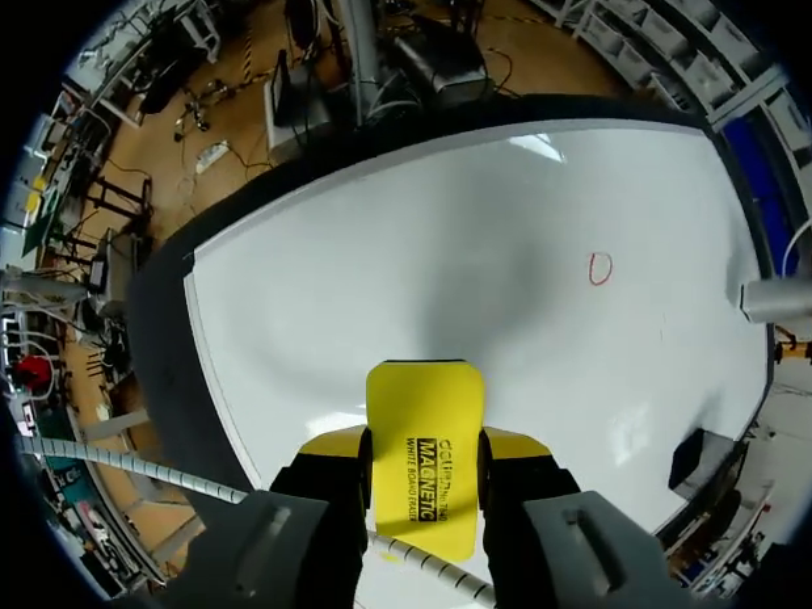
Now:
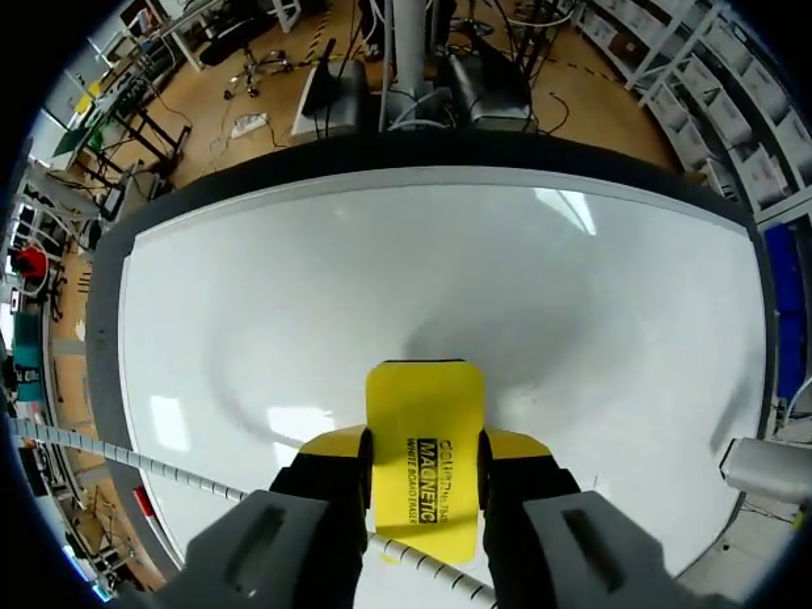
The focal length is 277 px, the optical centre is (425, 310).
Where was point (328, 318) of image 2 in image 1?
[467, 241]
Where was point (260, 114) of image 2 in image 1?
[220, 143]
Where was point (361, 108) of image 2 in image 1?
[328, 106]
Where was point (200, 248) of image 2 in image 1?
[305, 225]
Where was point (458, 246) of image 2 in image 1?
[531, 176]
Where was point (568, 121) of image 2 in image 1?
[514, 70]
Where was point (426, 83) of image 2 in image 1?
[382, 68]
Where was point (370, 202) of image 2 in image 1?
[462, 157]
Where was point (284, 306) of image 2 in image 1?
[425, 243]
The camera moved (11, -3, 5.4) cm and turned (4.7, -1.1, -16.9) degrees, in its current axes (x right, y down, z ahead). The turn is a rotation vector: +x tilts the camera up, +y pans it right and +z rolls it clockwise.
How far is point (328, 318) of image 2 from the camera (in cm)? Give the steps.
In image 1: (467, 241)
Lens distortion: small
With the camera's turn undone = (467, 241) rotated by (-4.7, 1.1, 16.9) degrees = (486, 280)
Disparity in x = 486 - 328 = 158 px
Pixels from centre = 486 - 425 = 61 px
Depth = (focal length * move right - pixels from centre * move ahead) / disparity = (277 * 11 - 61 * 5.4) / 158 = (3047 - 329.4) / 158 = 2717.6 / 158 = 17.2 cm
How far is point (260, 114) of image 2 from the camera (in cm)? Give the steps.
In image 1: (220, 143)
Lens distortion: too large to triangulate
Estimated depth ≈ 104.7 cm
